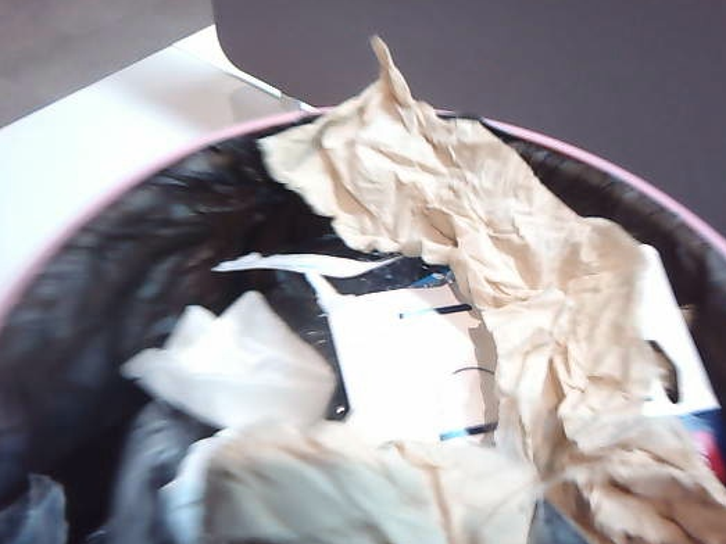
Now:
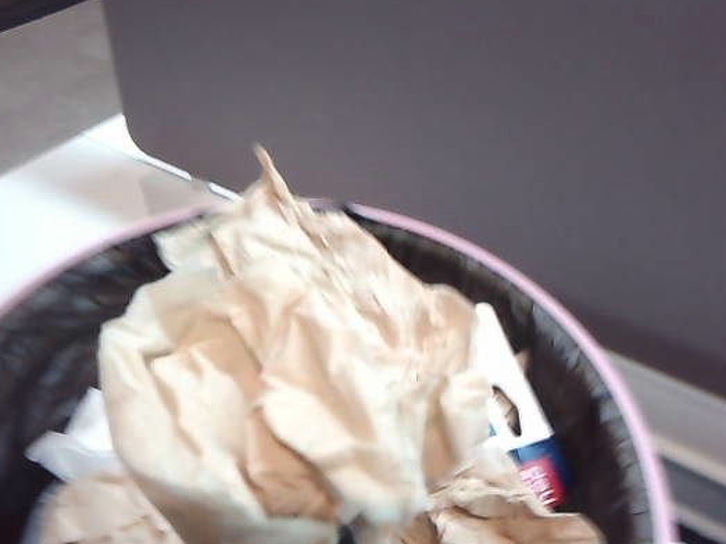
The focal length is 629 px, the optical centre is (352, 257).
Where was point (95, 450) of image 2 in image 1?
[193, 371]
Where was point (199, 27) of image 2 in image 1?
out of view
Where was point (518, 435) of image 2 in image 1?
[675, 402]
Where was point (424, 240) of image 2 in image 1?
[571, 162]
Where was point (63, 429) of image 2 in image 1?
[161, 347]
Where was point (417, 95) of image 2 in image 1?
[544, 3]
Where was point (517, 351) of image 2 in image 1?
[681, 304]
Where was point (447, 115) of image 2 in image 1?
[578, 28]
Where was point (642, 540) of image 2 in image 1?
out of view
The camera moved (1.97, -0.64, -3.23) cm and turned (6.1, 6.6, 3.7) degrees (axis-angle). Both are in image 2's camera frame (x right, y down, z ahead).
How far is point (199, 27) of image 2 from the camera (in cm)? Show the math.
In image 1: out of view, so can't triangulate
Depth ≈ 59.5 cm
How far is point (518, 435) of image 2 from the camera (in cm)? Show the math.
In image 1: (675, 402)
Lens distortion: small
Without the rotation = (675, 402) rotated by (-6.1, -6.6, -3.7) degrees = (606, 446)
Shift in x = 606 - 518 = 88 px
Pixels from centre = 606 - 352 = 254 px
Depth = (focal length · move right - pixels from centre · move ahead) / shift = (629 · 1.97 - 254 · (-3.23)) / 88 = (1239.13 - (-820.42)) / 88 = 2059.55 / 88 = 23.4 cm
